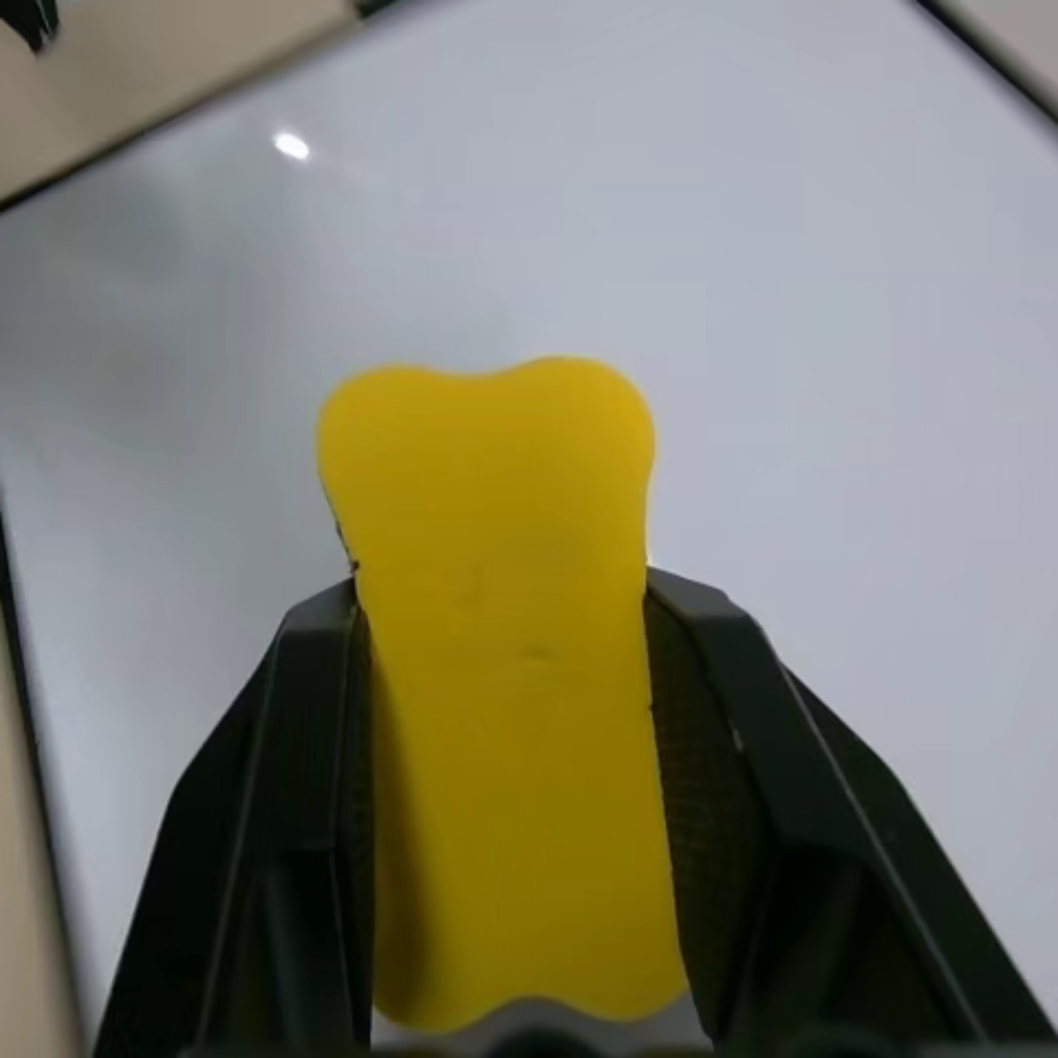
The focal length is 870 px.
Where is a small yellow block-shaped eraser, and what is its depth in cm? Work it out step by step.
Position in the image: (490, 494)
Edge pixels: (481, 375), (518, 996)
Span in pixels = √((518 - 481)² + (996 - 375)²) = 622 px
True span ≈ 6.5 cm
Depth = focal length · true span / span in pixels = 870 · 6.5 / 622 = 9.1 cm
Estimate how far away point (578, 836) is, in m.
0.09
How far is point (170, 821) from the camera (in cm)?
6.6
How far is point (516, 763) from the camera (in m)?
0.09
